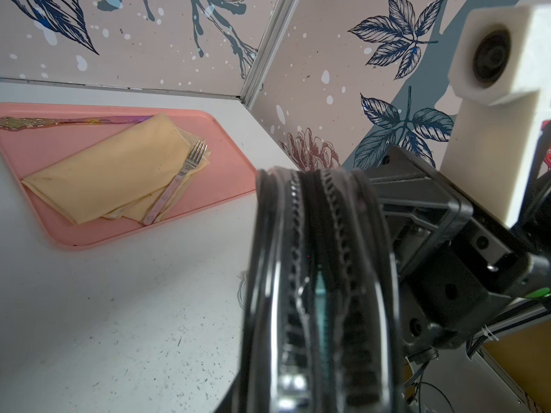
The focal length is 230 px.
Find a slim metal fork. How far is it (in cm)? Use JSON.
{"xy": [193, 159], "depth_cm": 49.3}
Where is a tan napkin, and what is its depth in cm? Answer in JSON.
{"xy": [108, 181], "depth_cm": 36.6}
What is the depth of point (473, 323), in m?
0.106
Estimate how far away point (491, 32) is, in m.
0.091
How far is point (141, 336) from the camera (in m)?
0.286
